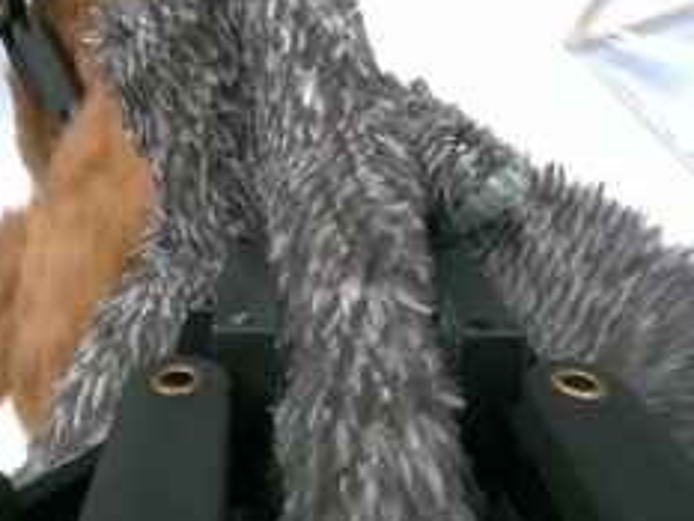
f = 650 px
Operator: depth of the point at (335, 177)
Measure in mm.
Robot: 89 millimetres or so.
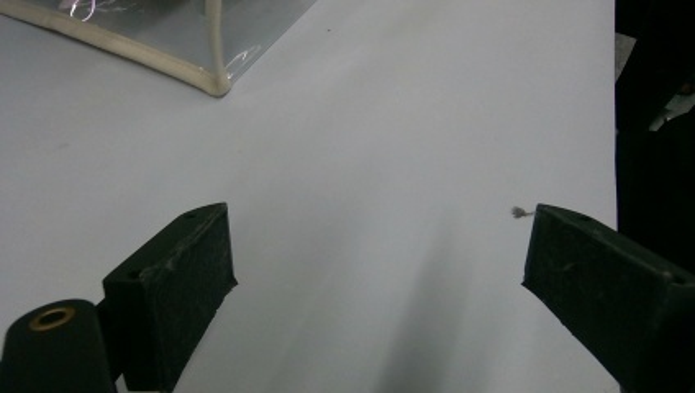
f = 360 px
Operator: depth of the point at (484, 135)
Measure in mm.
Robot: 200 millimetres or so.
